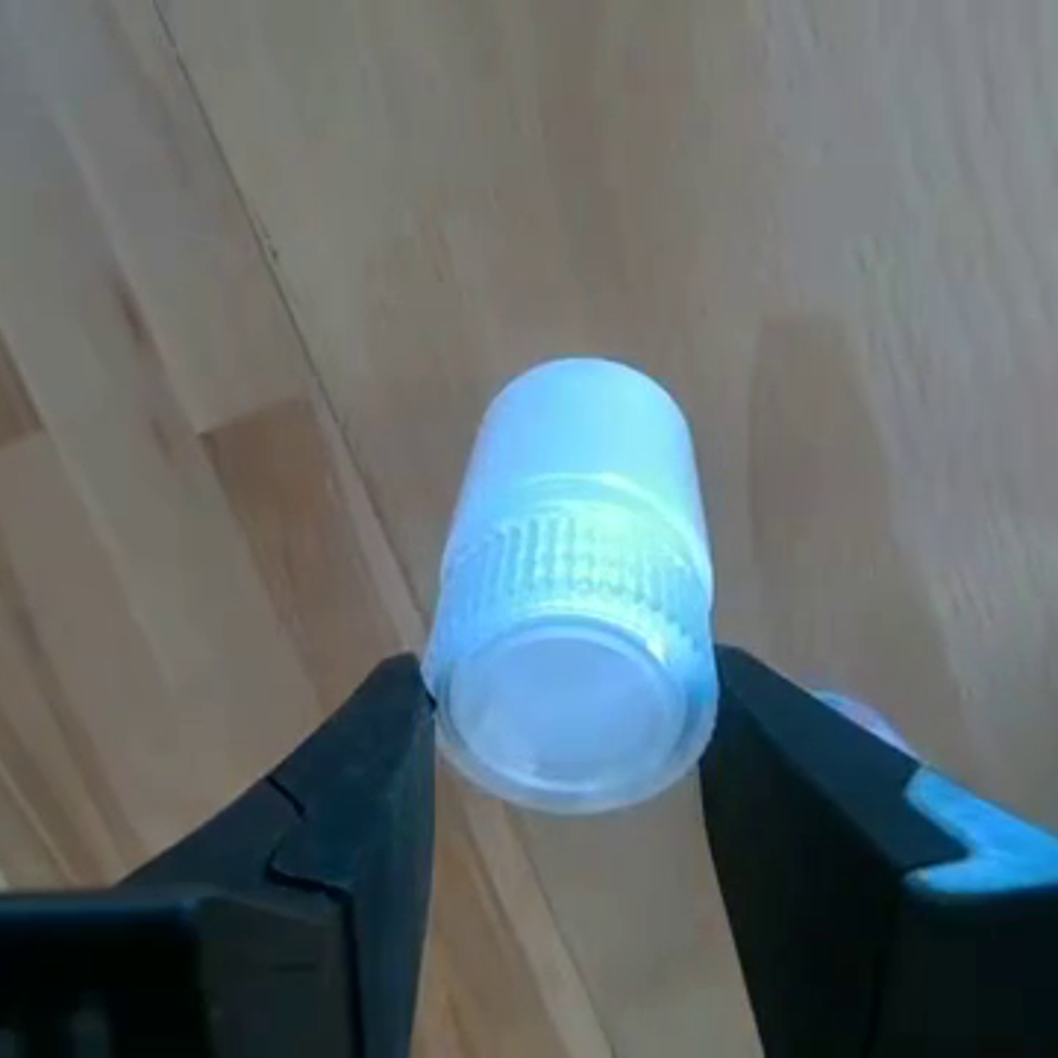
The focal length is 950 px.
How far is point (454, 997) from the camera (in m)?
0.350
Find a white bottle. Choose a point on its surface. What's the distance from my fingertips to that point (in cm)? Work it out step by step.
Where the fingertips would meet: pixel (569, 692), depth: about 10.9 cm
White bottle: pixel (571, 680), depth: about 9.2 cm
Ahead = object depth - fingertip depth = 9.2 - 10.9 = -1.7 cm
Right of the fingertips: about -0.1 cm
Down from the fingertips: about -0.4 cm
Distance = sqrt(ahead^2 + right^2 + down^2) = sqrt((-1.7)^2 + (-0.1)^2 + (-0.4)^2) = 1.7 cm
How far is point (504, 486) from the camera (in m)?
0.112
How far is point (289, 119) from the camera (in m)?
0.281
